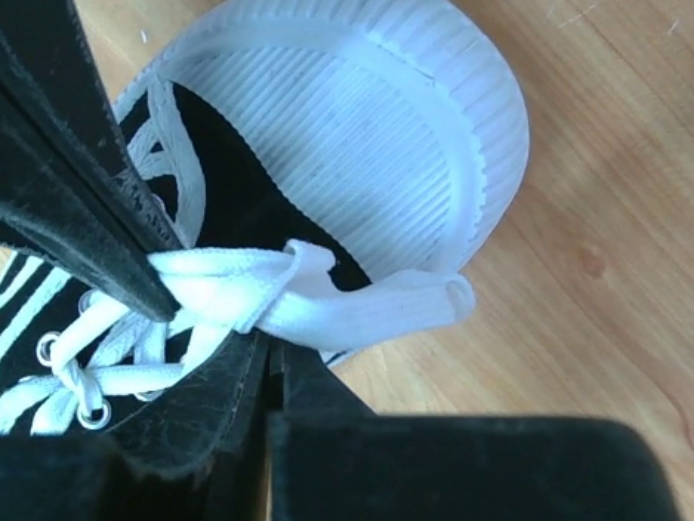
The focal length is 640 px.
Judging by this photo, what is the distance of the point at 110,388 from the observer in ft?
0.519

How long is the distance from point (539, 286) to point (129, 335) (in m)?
0.109

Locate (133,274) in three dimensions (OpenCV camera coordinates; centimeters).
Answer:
(-4.0, 0.3, 11.7)

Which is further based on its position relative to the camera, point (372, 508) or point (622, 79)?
point (622, 79)

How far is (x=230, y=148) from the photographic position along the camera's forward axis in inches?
5.62

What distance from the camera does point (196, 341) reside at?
154mm

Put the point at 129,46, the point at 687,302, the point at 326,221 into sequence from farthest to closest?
1. the point at 129,46
2. the point at 687,302
3. the point at 326,221

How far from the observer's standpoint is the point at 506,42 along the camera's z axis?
6.08 inches

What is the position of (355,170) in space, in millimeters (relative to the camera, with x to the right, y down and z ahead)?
(2, -19, 136)

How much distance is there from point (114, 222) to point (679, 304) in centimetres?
13.8

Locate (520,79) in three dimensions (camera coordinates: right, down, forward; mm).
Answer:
(42, -44, 157)

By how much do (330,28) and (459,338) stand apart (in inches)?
3.95

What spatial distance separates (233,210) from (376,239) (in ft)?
0.113

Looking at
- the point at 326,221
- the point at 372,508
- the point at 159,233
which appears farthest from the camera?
the point at 326,221

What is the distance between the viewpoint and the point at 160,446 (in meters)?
0.072

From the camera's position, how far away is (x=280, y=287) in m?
0.117

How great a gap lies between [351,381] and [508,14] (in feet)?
0.389

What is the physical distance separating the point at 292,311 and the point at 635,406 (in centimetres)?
11.4

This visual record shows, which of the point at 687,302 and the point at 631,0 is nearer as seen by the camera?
the point at 631,0

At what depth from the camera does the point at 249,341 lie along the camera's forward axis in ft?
0.395

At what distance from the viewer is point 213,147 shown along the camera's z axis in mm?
144

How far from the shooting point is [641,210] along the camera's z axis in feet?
0.526
